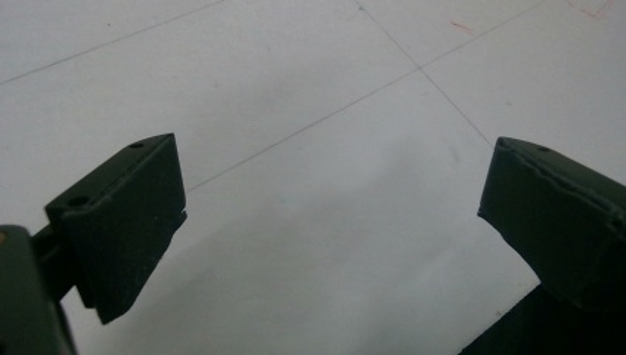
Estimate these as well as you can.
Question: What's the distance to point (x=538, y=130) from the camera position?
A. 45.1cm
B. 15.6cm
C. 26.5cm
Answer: B

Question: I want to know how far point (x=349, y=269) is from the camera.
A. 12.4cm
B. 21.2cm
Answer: A

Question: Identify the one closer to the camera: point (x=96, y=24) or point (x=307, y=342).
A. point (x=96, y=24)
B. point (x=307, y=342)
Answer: B

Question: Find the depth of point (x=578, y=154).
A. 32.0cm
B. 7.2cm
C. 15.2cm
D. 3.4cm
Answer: C

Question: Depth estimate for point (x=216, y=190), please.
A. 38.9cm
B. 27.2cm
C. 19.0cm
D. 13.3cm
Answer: D

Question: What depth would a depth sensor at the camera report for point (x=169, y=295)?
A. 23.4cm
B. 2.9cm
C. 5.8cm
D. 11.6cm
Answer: D

